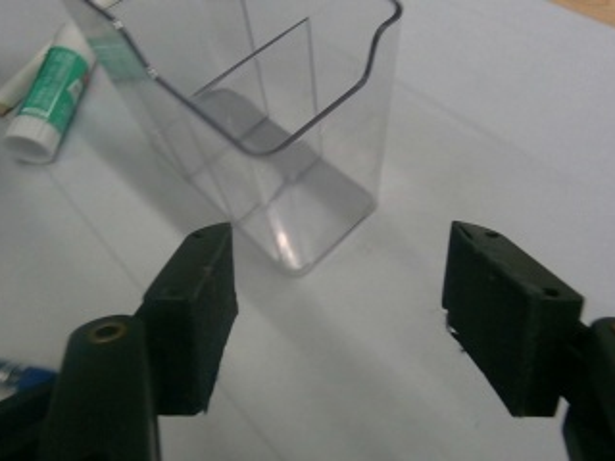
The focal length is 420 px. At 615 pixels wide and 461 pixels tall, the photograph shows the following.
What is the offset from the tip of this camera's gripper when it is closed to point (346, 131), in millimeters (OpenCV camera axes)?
(5, -38, 23)

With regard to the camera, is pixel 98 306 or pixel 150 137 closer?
pixel 98 306

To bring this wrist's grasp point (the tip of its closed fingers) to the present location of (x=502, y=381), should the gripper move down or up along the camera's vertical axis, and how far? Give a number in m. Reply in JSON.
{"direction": "down", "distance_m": 0.022}

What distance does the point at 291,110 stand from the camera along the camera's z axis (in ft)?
0.793

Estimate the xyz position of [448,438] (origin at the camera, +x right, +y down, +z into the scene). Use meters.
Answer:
(0.052, 0.077, 0.154)

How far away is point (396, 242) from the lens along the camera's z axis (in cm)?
19.5

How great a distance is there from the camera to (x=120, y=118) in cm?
25.1

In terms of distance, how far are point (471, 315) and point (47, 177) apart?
23.7 cm

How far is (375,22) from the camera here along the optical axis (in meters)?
0.137

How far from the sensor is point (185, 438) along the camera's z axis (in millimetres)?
161

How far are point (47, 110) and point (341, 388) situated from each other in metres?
0.215

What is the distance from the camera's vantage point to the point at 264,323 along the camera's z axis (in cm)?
18.1

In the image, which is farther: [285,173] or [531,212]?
[531,212]

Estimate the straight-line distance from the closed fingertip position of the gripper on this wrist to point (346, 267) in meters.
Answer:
0.079

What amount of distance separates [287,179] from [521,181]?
5.38 inches

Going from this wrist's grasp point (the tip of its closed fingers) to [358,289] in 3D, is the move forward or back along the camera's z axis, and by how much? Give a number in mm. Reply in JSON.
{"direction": "forward", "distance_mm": 73}

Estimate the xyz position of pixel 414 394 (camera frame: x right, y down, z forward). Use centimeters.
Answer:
(4.1, 6.4, 16.2)

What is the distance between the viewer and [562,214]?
19.5 cm

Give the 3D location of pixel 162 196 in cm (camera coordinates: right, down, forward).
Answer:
(-7.7, -1.8, 21.9)

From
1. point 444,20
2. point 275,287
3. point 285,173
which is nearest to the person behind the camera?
point 285,173

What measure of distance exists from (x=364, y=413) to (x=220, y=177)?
0.351 ft

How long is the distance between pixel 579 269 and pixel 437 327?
6.9 cm

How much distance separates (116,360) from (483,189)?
18.8 centimetres

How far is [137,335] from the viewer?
0.066 metres

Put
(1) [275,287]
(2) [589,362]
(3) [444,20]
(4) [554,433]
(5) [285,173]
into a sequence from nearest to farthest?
(2) [589,362] < (5) [285,173] < (4) [554,433] < (1) [275,287] < (3) [444,20]

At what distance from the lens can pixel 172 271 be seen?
0.079 m
